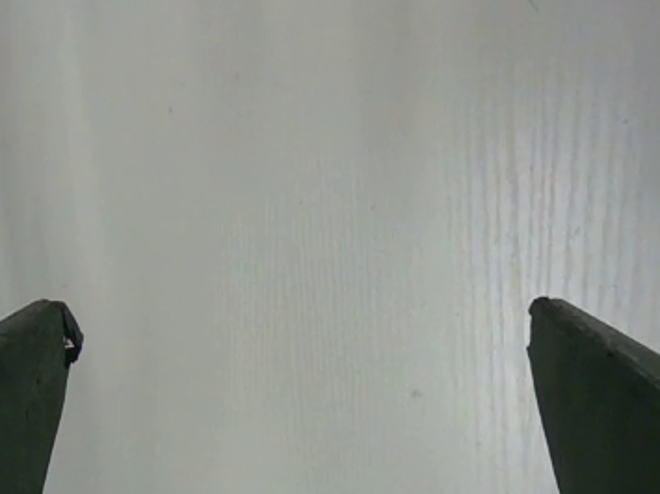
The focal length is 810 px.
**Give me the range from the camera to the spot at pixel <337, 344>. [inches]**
approximately 13.5 inches

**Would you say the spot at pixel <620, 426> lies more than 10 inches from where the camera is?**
no

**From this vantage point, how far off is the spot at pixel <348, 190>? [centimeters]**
approximately 32.7 centimeters

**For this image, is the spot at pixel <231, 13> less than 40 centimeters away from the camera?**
yes

